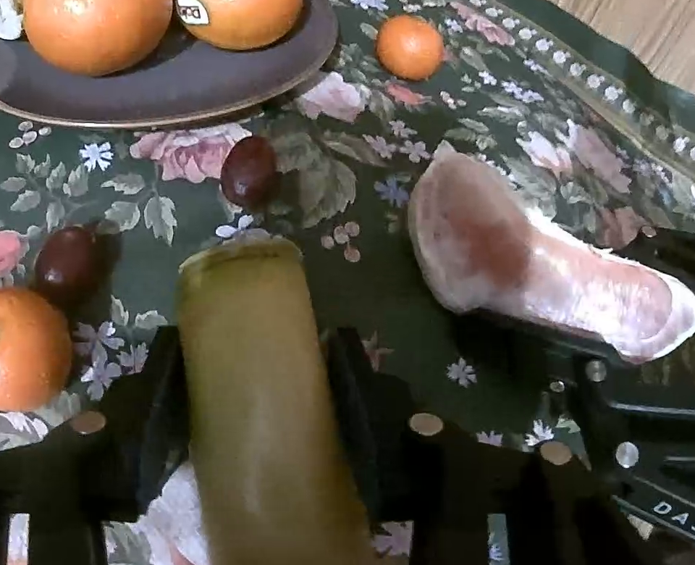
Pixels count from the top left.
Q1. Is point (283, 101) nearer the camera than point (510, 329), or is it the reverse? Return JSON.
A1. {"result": "point (510, 329)"}

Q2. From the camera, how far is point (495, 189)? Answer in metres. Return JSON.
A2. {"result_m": 0.128}

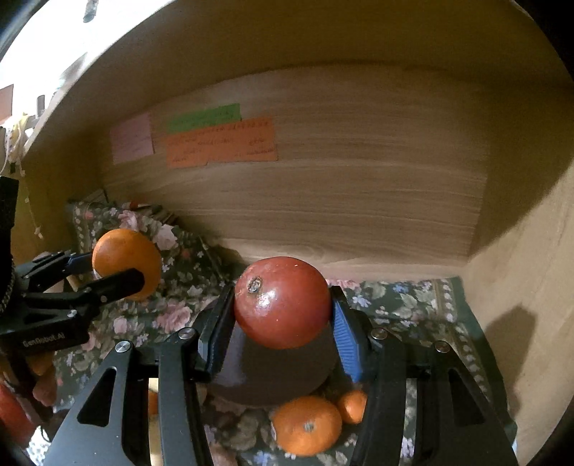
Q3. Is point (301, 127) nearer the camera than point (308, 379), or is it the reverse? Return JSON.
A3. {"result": "point (308, 379)"}

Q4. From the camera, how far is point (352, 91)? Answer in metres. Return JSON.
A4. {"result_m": 0.222}

